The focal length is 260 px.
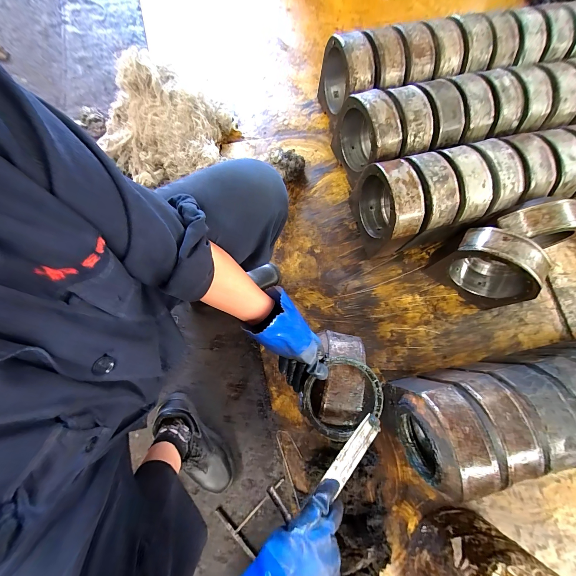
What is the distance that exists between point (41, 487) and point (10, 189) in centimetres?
25.8

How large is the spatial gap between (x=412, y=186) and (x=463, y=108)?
326 mm

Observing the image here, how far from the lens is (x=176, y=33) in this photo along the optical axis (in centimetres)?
115.1

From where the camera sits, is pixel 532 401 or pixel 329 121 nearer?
pixel 532 401

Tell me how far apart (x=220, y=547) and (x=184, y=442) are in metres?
0.317

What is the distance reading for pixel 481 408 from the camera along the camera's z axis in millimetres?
538

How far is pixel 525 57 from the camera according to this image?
810 millimetres

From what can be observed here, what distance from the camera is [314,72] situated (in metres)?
1.026

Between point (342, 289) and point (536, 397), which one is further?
point (342, 289)

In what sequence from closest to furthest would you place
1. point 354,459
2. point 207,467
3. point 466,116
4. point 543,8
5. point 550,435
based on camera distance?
point 354,459, point 550,435, point 207,467, point 466,116, point 543,8

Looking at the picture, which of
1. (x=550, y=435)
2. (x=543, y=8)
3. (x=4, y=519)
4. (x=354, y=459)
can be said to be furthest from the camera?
(x=543, y=8)

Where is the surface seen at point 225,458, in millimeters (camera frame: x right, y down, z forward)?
(-160, 437, 661)

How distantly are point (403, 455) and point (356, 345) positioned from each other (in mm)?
395

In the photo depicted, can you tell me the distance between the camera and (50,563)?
28.3cm

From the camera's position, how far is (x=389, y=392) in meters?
0.729

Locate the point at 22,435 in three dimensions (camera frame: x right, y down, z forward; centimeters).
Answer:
(-21.3, 11.8, 20.6)

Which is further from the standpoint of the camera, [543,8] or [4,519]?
[543,8]

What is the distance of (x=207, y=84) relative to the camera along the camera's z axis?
4.186 feet

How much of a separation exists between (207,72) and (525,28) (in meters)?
1.239

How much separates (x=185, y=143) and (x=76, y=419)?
30.18 inches

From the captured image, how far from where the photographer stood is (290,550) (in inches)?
12.36

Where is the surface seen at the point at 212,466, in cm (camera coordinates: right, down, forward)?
(-19.3, 45.9, 66.1)

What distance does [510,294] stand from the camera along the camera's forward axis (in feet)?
2.311
